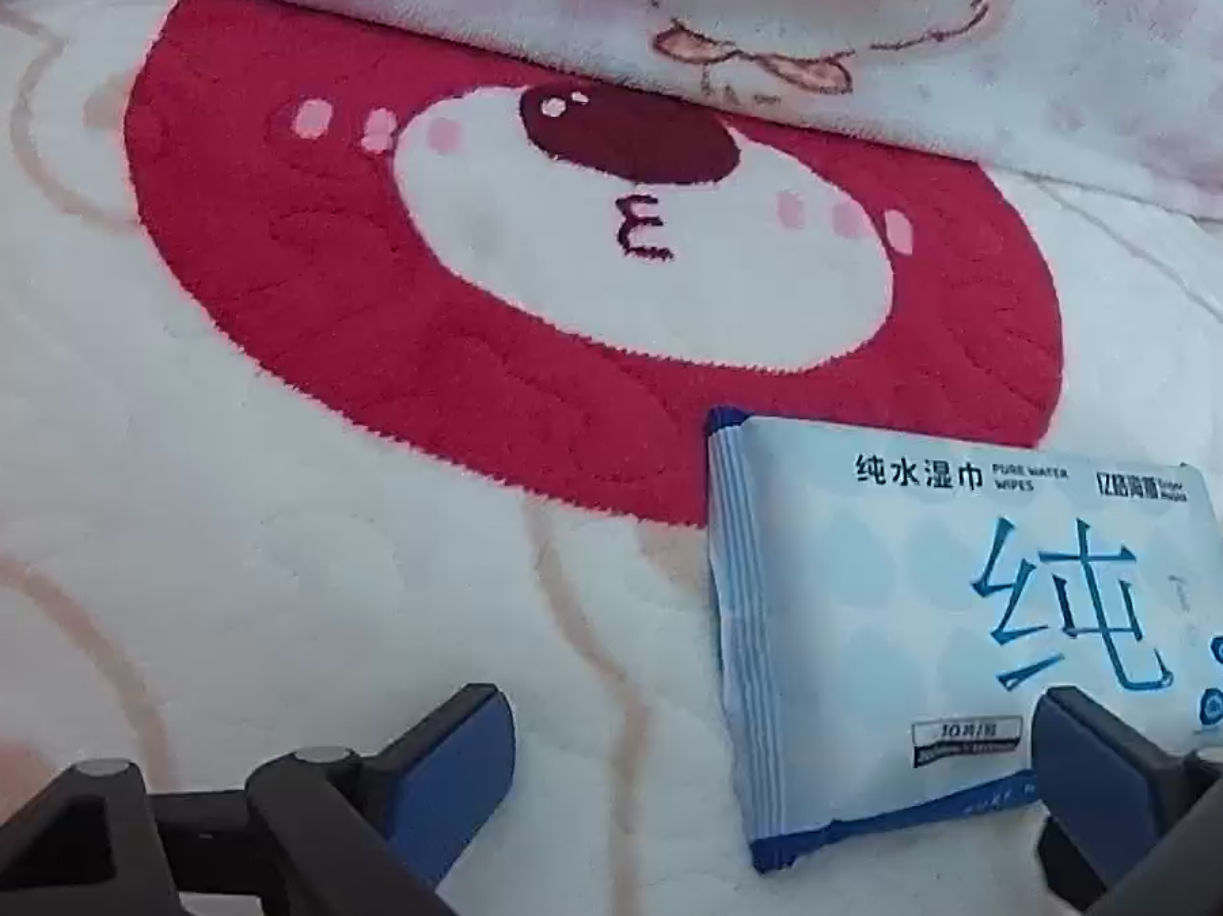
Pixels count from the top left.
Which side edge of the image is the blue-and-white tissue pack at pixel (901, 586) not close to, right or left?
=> left
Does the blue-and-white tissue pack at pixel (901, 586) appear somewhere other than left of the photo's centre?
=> yes
